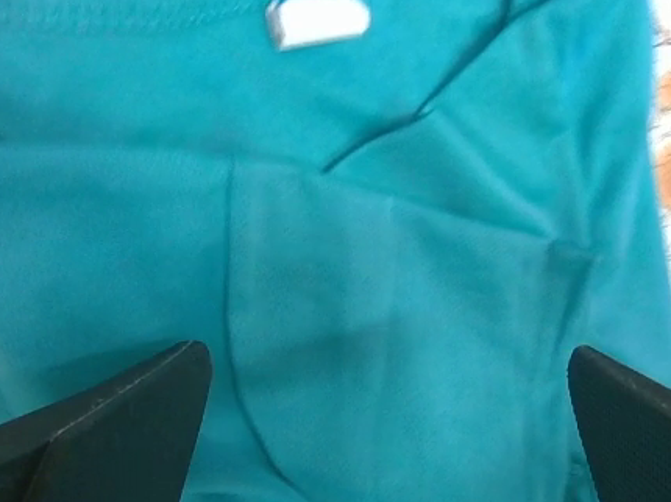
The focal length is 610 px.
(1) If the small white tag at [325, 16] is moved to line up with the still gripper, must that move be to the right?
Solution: yes
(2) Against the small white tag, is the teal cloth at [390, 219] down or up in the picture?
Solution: down
